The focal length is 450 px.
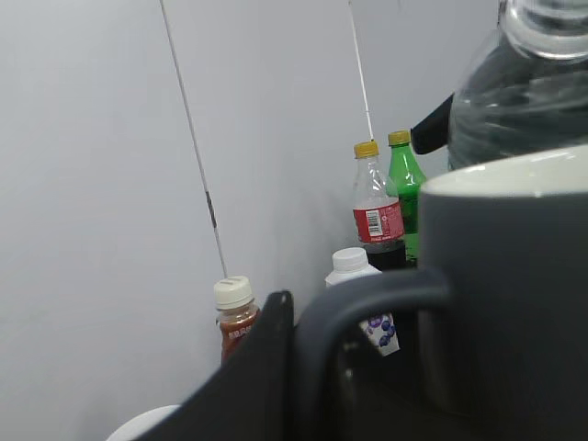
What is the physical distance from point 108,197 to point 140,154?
0.059m

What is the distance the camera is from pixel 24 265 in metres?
0.398

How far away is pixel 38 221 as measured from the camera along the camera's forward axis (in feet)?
1.342

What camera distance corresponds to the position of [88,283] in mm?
438

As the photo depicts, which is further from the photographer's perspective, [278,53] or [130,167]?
[278,53]

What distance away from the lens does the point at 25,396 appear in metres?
0.391

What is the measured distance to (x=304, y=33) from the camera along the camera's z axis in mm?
720

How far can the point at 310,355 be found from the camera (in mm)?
87

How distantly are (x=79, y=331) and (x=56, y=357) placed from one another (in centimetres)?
2.8

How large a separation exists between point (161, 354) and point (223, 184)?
21.1cm

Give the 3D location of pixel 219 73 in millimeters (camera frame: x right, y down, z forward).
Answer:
(-96, -168, 579)

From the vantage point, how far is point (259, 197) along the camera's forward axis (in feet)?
2.024

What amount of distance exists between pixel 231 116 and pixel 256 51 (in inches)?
4.42

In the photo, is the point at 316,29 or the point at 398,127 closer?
the point at 316,29

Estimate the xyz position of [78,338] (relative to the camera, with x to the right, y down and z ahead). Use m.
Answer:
(-0.202, 0.126, 0.428)

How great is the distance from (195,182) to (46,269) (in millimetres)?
185

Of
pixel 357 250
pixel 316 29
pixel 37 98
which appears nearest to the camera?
pixel 37 98

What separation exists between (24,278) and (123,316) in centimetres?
10.2

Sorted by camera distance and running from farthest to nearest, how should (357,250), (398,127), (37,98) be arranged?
(398,127) → (357,250) → (37,98)

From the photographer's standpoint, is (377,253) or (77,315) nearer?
(77,315)

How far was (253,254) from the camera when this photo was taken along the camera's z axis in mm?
599

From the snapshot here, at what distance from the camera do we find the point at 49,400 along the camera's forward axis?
1.330ft

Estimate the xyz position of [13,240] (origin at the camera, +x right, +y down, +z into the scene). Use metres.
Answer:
(-0.242, 0.031, 0.393)
